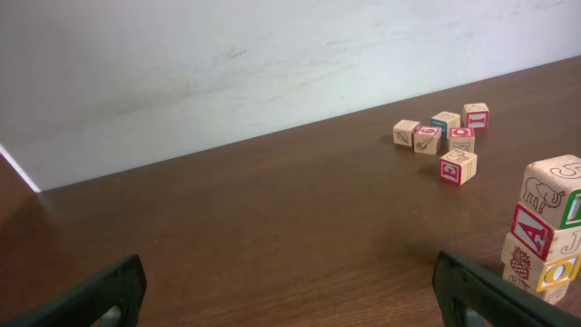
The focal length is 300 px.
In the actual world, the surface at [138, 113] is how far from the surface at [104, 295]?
0.60 m
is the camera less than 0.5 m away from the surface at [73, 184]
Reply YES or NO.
NO
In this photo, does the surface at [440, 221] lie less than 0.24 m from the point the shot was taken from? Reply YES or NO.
NO
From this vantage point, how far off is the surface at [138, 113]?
0.59 m
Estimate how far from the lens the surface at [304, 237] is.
0.34 m
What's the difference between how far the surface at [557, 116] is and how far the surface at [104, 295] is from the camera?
0.35 m
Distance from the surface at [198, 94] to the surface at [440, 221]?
0.48 m
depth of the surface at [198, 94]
0.59 m
